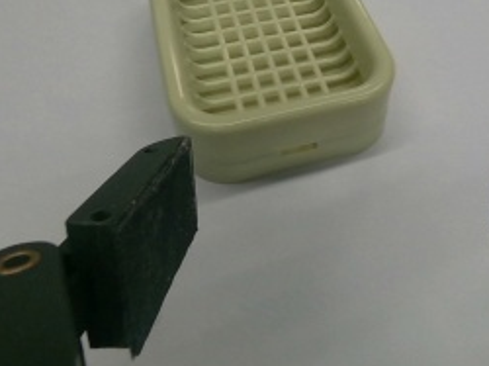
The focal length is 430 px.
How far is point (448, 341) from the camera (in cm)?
13.6
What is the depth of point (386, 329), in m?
0.138
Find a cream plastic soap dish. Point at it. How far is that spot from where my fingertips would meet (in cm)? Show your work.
Where the fingertips would meet: pixel (337, 165), depth ~ 11.4 cm
Cream plastic soap dish: pixel (276, 59), depth ~ 18.4 cm
Ahead = object depth - fingertip depth = 18.4 - 11.4 = 7.0 cm
Right of the fingertips ~ -2.0 cm
Down from the fingertips ~ -4.1 cm
Total distance = sqrt(ahead**2 + right**2 + down**2) = sqrt(7.0**2 + (-2.0)**2 + (-4.1)**2) = 8.4 cm
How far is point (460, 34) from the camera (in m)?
0.218
